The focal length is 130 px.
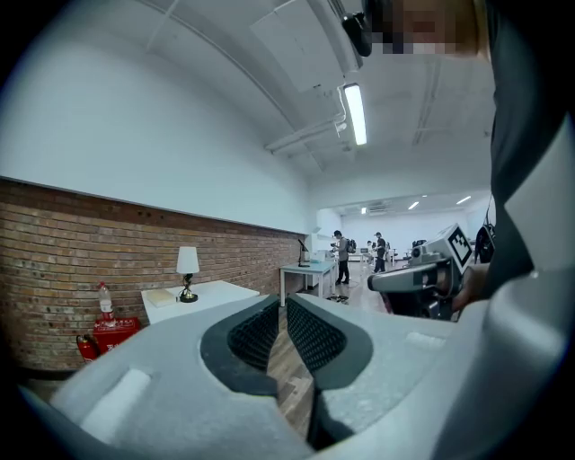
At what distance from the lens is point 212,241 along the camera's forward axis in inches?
53.61

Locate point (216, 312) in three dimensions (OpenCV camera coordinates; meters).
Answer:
(-0.048, 0.057, 0.078)

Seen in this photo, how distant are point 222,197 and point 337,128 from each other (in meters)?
1.821

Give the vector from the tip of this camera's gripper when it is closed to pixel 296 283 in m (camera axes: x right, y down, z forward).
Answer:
(0.195, 1.173, 2.779)

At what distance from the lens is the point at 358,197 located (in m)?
2.906

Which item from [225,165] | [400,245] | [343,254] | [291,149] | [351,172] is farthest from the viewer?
[400,245]

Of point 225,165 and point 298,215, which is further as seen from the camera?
point 298,215

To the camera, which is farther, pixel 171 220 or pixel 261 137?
pixel 261 137

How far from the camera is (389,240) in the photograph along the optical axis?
468.7cm

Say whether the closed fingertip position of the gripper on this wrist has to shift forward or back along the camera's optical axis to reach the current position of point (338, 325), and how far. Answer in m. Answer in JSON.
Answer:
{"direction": "back", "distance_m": 0.053}

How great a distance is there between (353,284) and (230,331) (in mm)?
4137

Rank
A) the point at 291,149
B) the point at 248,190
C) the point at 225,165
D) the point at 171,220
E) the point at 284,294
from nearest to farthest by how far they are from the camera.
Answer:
the point at 171,220
the point at 225,165
the point at 248,190
the point at 284,294
the point at 291,149

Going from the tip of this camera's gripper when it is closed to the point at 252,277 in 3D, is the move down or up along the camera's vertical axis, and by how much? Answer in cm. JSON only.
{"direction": "down", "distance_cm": 63.5}

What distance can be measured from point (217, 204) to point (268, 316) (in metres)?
1.435

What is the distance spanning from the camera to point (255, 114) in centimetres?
174.6

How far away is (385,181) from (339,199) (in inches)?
46.53

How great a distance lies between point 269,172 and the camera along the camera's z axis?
217.1 cm

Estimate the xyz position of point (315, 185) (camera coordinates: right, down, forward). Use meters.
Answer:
(0.785, -1.177, 3.543)

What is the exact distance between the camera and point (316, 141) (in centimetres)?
239.9

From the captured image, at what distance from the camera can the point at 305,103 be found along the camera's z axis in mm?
1695

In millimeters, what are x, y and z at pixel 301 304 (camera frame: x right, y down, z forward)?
(11, 57, 94)

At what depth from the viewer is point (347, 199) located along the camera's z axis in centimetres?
306.1

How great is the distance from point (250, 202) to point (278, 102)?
1602 millimetres

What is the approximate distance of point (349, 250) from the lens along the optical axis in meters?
3.725

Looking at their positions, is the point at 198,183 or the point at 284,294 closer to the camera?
the point at 198,183

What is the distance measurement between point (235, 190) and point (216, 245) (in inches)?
27.07

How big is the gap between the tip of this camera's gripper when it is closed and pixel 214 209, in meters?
1.394
